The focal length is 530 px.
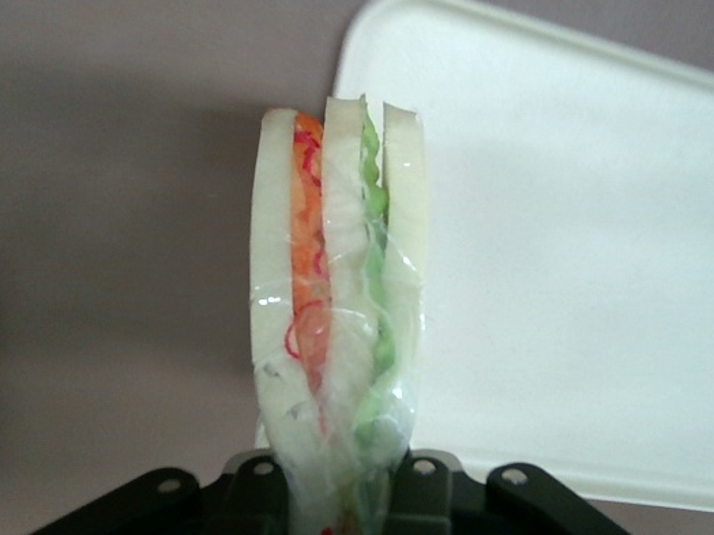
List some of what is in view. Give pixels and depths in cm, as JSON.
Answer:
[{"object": "sandwich", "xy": [338, 292], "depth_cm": 13.0}, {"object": "cream tray", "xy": [604, 264], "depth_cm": 30.2}]

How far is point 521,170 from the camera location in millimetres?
279

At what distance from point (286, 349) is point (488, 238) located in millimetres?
193

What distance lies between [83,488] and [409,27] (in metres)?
0.33

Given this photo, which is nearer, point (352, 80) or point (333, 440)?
point (333, 440)

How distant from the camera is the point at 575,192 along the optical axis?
0.28 metres

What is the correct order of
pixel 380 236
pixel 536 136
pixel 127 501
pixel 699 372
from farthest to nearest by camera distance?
pixel 699 372, pixel 536 136, pixel 380 236, pixel 127 501

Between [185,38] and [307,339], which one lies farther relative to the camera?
[185,38]

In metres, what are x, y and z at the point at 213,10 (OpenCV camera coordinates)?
(-0.066, -0.119, 0.246)

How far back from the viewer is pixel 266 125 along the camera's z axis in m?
0.16

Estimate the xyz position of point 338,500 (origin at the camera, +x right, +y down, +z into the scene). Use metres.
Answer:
(-0.004, 0.049, 0.112)

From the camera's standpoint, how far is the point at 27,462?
0.33 m

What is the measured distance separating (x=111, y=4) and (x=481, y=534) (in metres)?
0.26

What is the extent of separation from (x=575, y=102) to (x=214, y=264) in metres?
0.21

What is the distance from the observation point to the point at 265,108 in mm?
262

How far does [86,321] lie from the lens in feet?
0.98

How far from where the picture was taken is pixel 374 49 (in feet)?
0.83

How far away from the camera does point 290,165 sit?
0.495 feet
